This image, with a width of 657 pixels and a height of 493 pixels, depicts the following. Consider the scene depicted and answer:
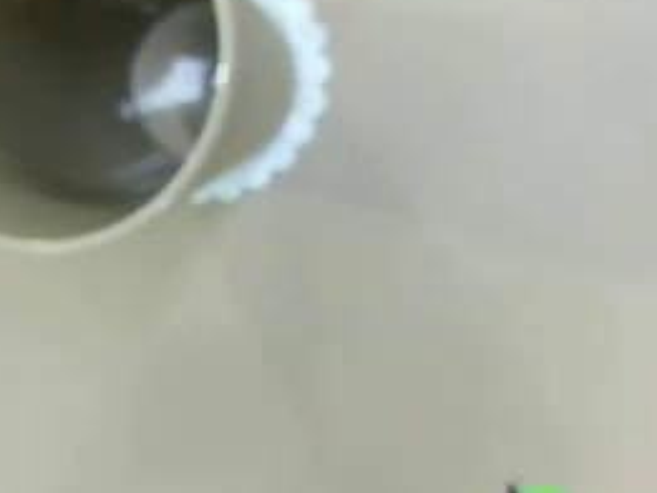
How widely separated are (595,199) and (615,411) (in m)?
0.081

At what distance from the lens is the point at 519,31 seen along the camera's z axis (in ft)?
1.073

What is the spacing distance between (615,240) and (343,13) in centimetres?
13.1

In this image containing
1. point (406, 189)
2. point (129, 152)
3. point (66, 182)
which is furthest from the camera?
point (406, 189)

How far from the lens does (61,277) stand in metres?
0.358

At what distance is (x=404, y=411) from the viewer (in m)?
0.351

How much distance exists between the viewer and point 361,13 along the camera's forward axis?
33.3cm

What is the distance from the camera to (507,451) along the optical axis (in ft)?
1.143

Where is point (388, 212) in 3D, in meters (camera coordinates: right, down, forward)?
(0.023, -0.012, 0.341)

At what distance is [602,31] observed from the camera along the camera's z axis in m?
0.324

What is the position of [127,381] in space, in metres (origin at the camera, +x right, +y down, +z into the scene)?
(-0.080, 0.055, 0.361)

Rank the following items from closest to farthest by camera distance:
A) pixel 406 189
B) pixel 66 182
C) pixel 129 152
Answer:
pixel 66 182 → pixel 129 152 → pixel 406 189

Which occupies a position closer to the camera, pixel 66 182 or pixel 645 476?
pixel 66 182

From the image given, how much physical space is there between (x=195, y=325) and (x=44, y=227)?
0.513 ft

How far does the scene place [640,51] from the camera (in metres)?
0.323

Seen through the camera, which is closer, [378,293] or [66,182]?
[66,182]

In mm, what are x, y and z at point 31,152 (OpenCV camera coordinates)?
(-84, -27, 251)

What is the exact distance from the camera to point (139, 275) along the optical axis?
35.5 cm

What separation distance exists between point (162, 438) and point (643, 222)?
20.6 cm

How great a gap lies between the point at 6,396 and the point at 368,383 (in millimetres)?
152

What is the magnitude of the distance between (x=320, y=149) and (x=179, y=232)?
0.063 metres

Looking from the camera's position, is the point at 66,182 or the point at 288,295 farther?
the point at 288,295

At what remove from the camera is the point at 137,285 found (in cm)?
35.5
